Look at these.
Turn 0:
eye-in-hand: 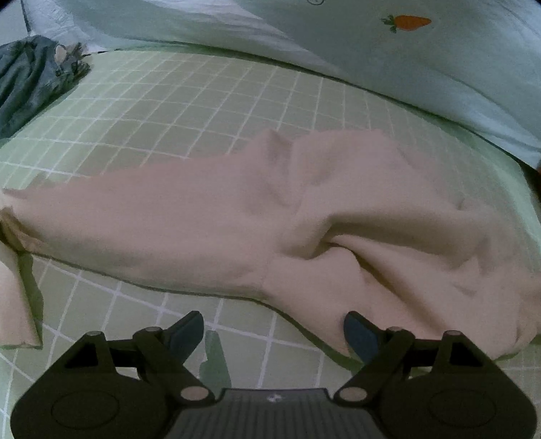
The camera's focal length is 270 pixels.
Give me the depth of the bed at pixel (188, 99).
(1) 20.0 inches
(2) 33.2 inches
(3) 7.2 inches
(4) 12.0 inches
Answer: (4)
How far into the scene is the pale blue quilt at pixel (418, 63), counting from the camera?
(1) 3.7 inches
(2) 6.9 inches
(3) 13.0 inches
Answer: (3)
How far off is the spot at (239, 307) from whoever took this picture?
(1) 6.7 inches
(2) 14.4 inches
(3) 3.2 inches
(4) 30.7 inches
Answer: (1)
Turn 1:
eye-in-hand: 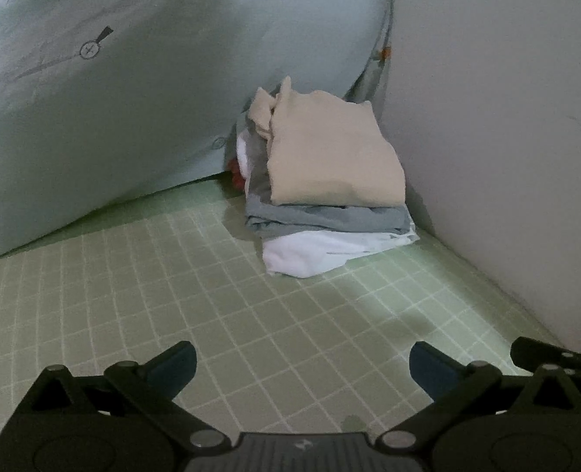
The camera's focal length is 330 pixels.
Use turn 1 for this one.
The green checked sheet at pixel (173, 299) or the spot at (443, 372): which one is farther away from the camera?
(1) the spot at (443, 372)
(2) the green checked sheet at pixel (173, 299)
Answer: (2)
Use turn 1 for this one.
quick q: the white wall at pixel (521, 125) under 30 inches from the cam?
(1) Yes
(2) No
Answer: (1)
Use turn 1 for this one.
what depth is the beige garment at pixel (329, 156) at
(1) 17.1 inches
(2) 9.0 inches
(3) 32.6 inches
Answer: (1)
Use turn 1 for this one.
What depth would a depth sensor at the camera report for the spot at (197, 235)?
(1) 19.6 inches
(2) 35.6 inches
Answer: (1)
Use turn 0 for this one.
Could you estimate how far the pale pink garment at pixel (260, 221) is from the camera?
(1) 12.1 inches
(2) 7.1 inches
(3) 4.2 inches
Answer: (2)
